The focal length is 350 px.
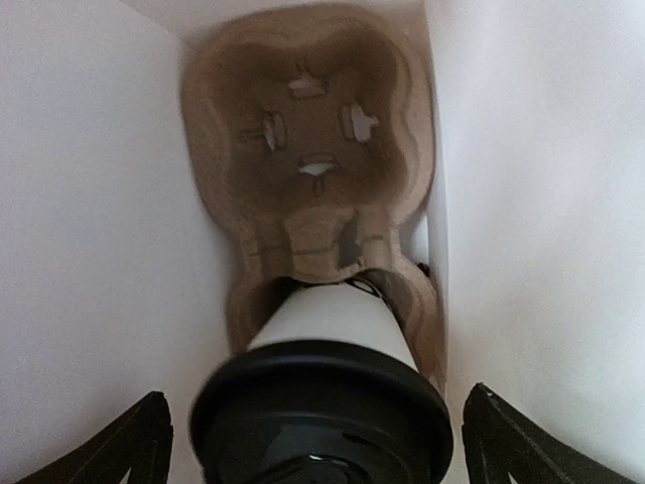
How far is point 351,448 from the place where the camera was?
69 mm

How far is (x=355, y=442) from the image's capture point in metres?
0.07

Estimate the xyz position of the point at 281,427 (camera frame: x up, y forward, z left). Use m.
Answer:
(-0.042, 0.071, 0.007)

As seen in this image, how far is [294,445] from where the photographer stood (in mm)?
70

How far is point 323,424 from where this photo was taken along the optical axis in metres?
0.07

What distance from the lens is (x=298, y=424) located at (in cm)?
7.0

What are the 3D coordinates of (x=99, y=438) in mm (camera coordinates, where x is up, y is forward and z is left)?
(-48, 63, 52)

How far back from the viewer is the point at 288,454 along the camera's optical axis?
6.9cm

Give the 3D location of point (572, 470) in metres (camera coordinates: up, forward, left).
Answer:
(-0.047, 0.046, -0.053)

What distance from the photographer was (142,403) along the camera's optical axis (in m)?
0.08

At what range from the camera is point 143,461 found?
0.247 feet

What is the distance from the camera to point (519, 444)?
0.06 metres
